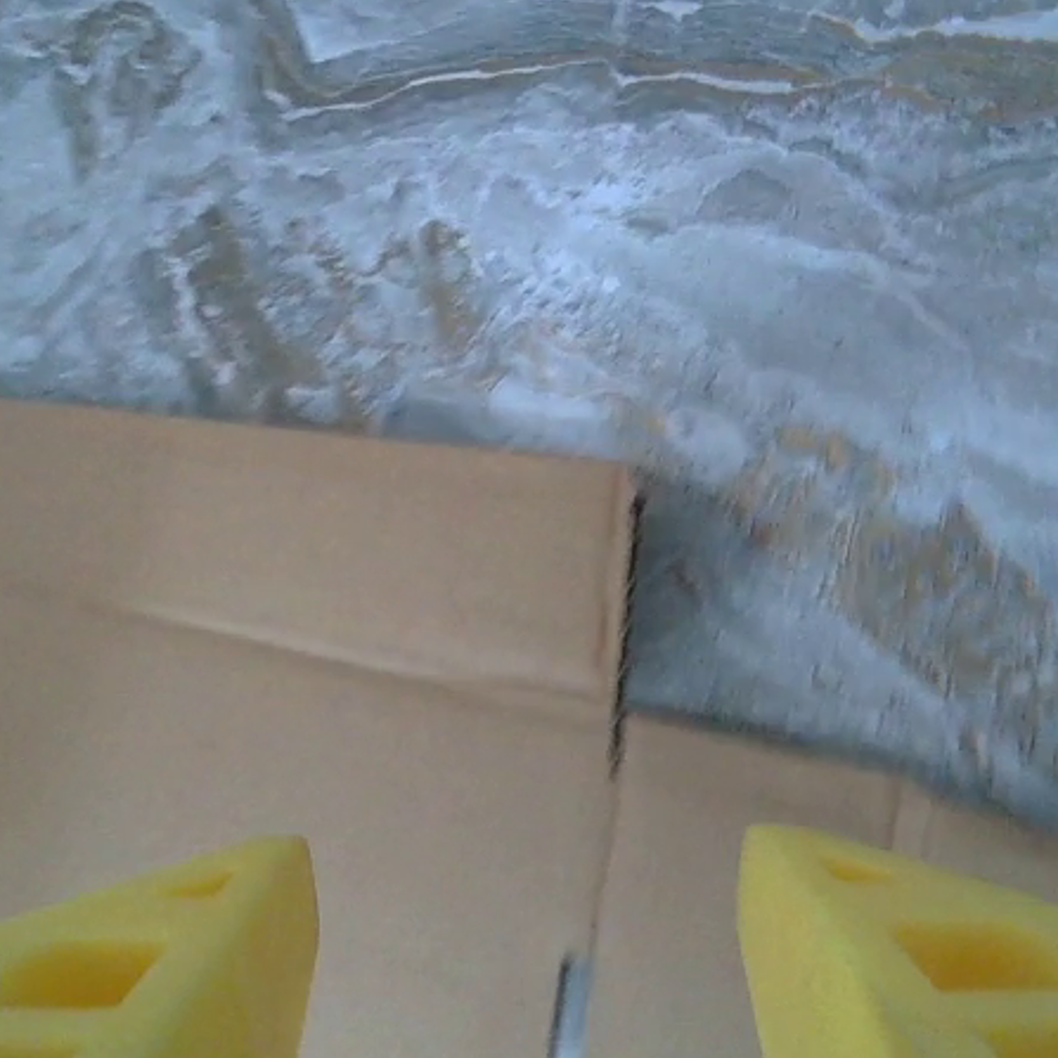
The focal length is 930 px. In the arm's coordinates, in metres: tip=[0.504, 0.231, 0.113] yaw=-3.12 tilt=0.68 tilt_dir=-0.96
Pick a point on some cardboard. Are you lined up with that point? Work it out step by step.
Cardboard: pixel (100, 647)
Spot straight below the gripper: (720, 754)
Error right in the picture ≈ -0.163 m
Error up in the picture ≈ 0.022 m
Picture right, in the arm's axes = (cos(yaw), sin(yaw)) = (cos(-3.12), sin(-3.12)) = (-1.000, -0.022)
Picture up, in the arm's axes = (-sin(yaw), cos(yaw)) = (0.022, -1.000)
Move = error right · picture right + error up · picture up = -0.163 · (-1.000, -0.022) + 0.022 · (0.022, -1.000) = (0.163, -0.018) m
Goal = tip + move = (0.504, 0.231) + (0.163, -0.018) = (0.667, 0.213) m
Distance to move = √(0.163² + (-0.018)²) = 0.164 m
Lined up (within 0.02 m)? 0.164 ≥ 0.02, so no
